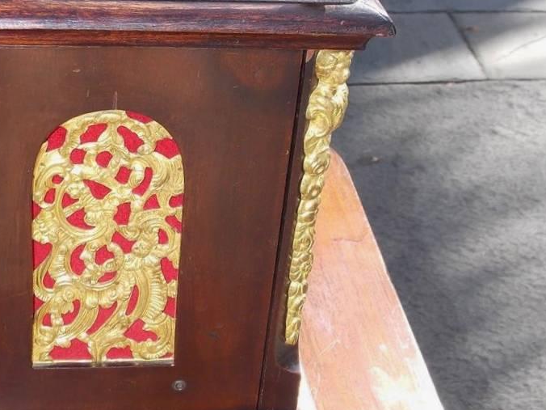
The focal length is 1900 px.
estimated depth of the pierced gilt brass side panel: 121.2 centimetres.
estimated depth of the spot at (161, 154): 118.4 centimetres.
estimated depth of the mahogany clock case: 113.4 centimetres.
estimated depth of the spot at (207, 148): 118.3 centimetres.
estimated depth of the spot at (164, 175): 118.9 centimetres.
estimated depth of the spot at (234, 304): 124.5 centimetres.
dist the spot at (234, 304) to the mahogany clock case at (56, 47): 22.7 centimetres.
